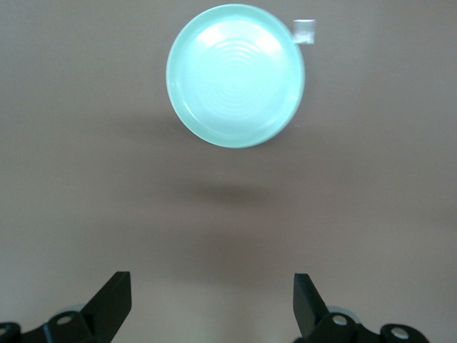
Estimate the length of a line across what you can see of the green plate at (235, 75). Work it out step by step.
Physical size ≈ 18.8 cm
Opposite edges: (167, 62), (303, 89)
Size in the image = sqrt((303 - 167)^2 + (89 - 62)^2) = 139 px
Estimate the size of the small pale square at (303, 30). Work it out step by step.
Physical size ≈ 3.0 cm
Opposite edges: (303, 19), (303, 43)
Size in the image = 43 - 19 = 24 px
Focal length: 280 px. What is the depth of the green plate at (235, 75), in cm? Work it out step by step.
Depth = focal length * physical size / size in the image = 280 * 18.8 / 139 = 37.9 cm
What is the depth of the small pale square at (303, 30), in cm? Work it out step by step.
Depth = focal length * physical size / size in the image = 280 * 3.0 / 24 = 35.0 cm
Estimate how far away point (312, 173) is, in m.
0.432
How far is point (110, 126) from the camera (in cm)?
41.3
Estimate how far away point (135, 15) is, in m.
0.362
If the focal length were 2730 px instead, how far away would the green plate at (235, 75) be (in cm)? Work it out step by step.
Depth = focal length * physical size / size in the image = 2730 * 18.8 / 139 = 369.2 cm
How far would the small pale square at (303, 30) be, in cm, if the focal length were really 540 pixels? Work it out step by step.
Depth = focal length * physical size / size in the image = 540 * 3.0 / 24 = 67.5 cm
